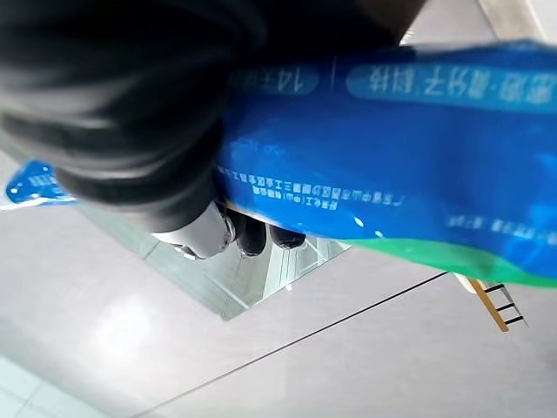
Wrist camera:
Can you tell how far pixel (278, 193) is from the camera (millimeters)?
83
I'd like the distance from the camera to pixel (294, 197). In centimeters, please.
8.2
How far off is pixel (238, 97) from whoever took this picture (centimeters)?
7.7
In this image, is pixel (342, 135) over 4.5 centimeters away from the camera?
Yes
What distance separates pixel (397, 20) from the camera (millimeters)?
63
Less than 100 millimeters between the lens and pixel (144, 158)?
Yes
